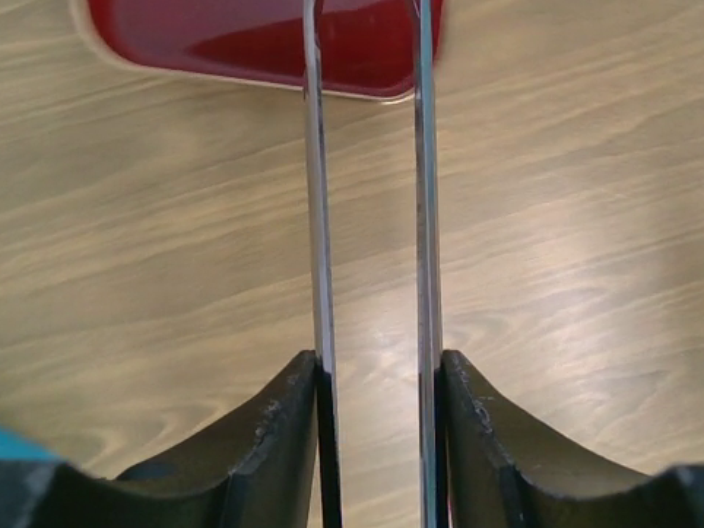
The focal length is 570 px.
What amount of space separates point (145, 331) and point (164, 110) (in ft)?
0.375

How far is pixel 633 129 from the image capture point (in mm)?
294

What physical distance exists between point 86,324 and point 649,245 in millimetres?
304

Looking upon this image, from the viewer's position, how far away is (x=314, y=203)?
0.975 ft

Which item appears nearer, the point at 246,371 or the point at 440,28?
the point at 440,28

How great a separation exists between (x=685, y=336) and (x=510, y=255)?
113 millimetres

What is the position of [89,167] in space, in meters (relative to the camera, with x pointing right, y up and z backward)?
(-0.131, 0.048, -0.295)

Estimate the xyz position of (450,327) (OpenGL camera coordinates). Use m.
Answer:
(0.054, -0.035, -0.307)

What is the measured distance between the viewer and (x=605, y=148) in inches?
11.61

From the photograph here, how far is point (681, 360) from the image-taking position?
0.311 m

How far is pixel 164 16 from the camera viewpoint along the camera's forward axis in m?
0.283

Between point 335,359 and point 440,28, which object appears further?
point 335,359

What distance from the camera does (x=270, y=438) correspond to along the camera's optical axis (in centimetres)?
8.9

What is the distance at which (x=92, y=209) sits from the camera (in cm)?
29.8

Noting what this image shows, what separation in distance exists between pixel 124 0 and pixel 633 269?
0.956 ft

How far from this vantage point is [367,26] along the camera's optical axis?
0.283 metres

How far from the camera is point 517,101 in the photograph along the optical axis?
29.2 centimetres

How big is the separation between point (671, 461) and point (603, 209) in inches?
6.20

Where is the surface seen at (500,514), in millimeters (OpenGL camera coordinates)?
(19, -33, -71)

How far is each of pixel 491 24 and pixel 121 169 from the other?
199 mm

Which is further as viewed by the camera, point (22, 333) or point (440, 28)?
point (22, 333)
